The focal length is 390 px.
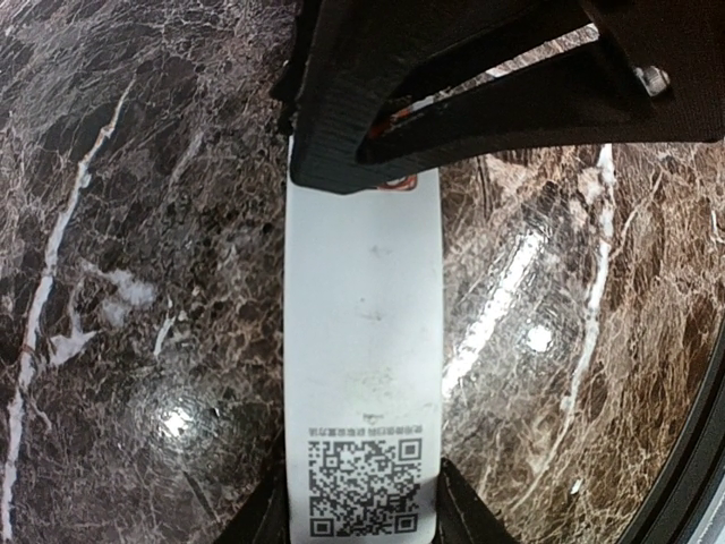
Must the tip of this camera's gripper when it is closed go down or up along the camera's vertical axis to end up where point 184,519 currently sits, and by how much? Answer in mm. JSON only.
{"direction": "down", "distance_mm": 18}

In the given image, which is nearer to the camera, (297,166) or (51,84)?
(297,166)

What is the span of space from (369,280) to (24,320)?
10.9cm

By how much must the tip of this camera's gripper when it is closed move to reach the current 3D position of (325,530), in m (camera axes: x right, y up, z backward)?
(-0.009, -0.005, 0.017)

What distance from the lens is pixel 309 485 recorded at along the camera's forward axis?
0.077 meters

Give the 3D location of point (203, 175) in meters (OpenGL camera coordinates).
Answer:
(-0.043, 0.028, -0.103)

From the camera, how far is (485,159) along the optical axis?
112 mm

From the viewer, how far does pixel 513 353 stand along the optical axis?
4.18 inches

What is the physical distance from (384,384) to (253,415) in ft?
0.131

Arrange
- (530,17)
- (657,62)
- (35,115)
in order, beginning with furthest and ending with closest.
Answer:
(35,115) → (530,17) → (657,62)

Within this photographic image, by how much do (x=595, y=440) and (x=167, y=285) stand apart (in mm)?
144

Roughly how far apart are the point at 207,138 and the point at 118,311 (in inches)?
2.21

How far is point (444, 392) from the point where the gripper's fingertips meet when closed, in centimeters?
3.3

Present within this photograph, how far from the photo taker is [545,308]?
10.9 centimetres

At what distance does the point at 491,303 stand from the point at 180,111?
10.9 centimetres

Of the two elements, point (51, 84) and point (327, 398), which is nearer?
point (327, 398)

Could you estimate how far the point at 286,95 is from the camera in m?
0.107

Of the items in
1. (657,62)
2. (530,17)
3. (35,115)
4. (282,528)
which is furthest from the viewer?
(35,115)

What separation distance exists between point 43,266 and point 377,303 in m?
0.103

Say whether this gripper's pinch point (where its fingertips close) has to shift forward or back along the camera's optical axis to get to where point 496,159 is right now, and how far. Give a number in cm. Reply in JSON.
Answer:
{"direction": "forward", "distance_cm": 2.0}

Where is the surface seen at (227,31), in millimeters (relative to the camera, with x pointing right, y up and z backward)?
(-42, 81, -109)

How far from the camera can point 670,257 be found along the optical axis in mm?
117

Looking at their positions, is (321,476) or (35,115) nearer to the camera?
(321,476)

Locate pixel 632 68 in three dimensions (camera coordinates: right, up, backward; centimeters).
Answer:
(3.8, 2.8, -3.9)

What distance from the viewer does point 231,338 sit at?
0.325 feet

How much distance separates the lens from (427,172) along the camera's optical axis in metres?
0.086

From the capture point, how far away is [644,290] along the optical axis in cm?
11.4
